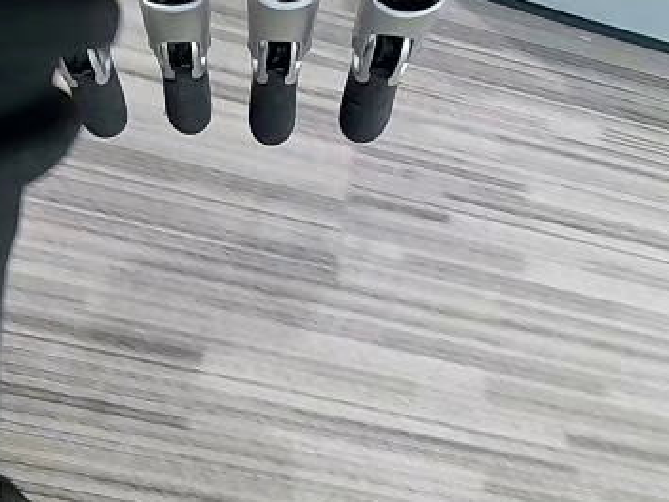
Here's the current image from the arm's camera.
Farther one, the point at 578,445 or the point at 177,436?
=> the point at 578,445
What is the depth value of the point at 626,280, in cm? A rough figure will do.
=> about 77 centimeters
The point at 578,445 is how far from the point at 177,436, in cm? A rough figure will do.
=> about 42 centimeters
What's the length of the vector from the point at 582,333 to the point at 626,280, in cm? A rough figure will do.
=> about 9 centimeters
Estimate the distance that separates the point at 120,337 and the point at 177,10. [cm] A rough figure will do.
=> about 47 centimeters
Between the point at 177,10 and the point at 582,333, which is at greater depth?
=> the point at 582,333
Need depth of the point at 120,337 from the camera. [cm] A rough figure will do.
=> about 56 centimeters
